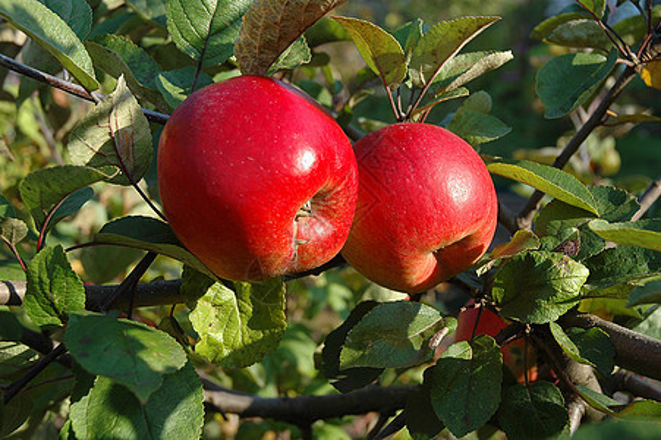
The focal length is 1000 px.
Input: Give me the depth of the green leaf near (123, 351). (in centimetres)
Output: 35.0 cm.
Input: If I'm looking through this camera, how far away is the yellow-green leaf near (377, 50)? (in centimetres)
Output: 42.5 cm.
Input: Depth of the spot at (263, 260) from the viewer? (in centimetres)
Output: 38.0 cm.
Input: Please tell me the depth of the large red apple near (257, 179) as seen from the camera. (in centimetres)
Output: 36.4 cm.
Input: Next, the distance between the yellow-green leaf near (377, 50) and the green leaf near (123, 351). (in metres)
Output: 0.167 m.
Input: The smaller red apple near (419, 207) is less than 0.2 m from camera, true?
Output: No.
